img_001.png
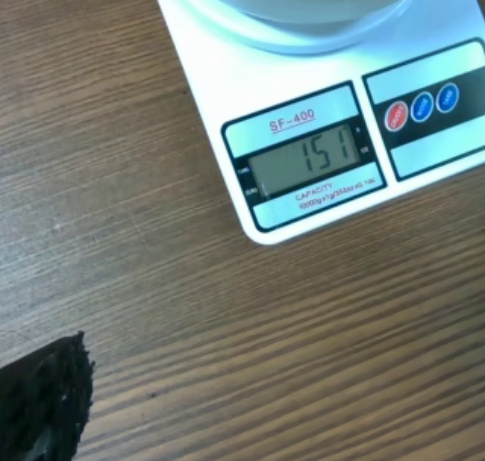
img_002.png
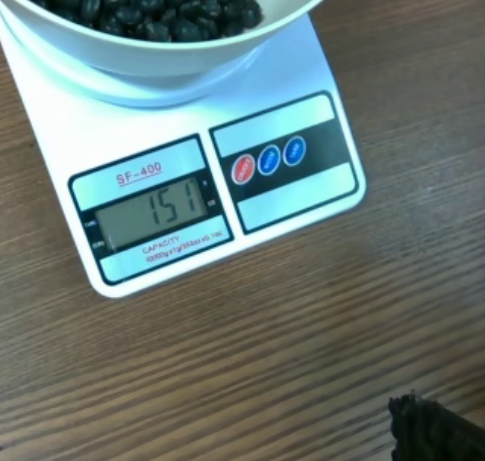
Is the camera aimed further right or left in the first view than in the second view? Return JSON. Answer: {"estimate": "left"}
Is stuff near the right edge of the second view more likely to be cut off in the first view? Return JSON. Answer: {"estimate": "yes"}
